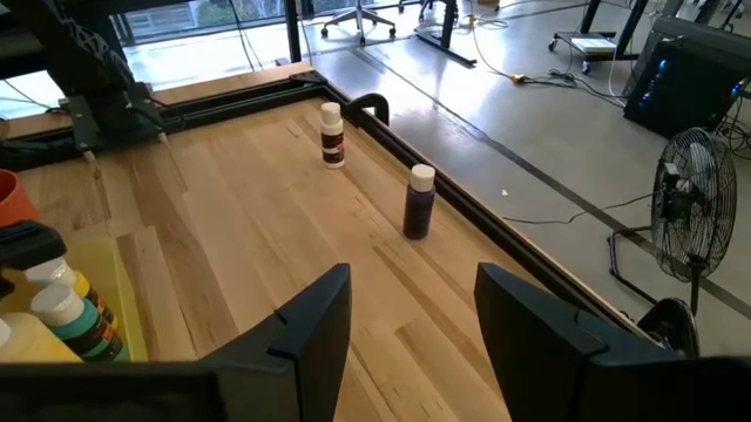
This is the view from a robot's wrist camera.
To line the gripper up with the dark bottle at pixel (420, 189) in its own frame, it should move 3.2cm right and 7.6cm down.
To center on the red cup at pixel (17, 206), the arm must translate left.
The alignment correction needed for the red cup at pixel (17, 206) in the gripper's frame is 35.5cm left and 6.5cm down.
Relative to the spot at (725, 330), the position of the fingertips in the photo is higher.
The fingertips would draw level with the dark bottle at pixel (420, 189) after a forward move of 32.6cm.
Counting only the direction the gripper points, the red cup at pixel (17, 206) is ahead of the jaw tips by 23.5cm.
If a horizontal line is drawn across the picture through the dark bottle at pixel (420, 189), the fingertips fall below it.
